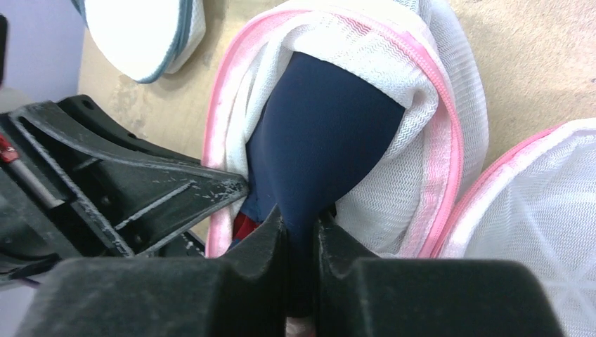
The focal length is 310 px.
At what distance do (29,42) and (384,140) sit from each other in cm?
62.4

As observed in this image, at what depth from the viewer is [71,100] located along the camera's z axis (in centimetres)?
17.9

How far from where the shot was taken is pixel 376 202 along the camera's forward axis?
0.13 metres

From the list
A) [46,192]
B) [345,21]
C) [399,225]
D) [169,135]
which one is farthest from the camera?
[169,135]

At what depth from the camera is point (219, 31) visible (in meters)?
0.30

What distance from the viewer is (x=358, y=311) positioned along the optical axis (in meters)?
0.03

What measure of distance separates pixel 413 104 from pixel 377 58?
22 mm

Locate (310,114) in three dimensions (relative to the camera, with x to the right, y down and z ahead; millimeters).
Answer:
(3, -23, 119)

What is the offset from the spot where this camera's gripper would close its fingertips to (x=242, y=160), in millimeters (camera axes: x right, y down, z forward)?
(-36, -23, 37)

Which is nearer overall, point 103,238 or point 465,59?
point 465,59

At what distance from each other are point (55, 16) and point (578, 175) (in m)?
0.69

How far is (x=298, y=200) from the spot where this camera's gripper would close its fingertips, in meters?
0.03

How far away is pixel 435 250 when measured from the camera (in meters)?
0.14

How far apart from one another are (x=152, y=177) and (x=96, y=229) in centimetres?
4.4

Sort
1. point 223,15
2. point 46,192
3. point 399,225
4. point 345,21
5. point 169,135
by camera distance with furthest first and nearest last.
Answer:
1. point 169,135
2. point 223,15
3. point 46,192
4. point 399,225
5. point 345,21

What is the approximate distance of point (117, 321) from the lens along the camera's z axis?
3.0 centimetres

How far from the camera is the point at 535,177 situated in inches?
5.84

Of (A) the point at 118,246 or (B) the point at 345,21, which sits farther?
(A) the point at 118,246

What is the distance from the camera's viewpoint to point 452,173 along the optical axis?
0.398 ft

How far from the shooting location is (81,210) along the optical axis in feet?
0.56

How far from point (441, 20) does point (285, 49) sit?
0.07 m

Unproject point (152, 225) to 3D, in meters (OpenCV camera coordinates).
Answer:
(-0.092, 0.031, 0.185)

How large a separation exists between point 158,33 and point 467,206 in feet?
1.04

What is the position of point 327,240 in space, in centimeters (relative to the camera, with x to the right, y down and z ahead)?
(0.7, 2.0, 9.2)

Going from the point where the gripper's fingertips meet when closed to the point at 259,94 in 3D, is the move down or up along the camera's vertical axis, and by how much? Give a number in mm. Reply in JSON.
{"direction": "up", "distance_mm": 55}

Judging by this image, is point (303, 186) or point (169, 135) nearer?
point (303, 186)

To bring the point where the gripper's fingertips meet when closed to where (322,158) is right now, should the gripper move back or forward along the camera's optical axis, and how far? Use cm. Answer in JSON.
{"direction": "back", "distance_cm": 3.2}
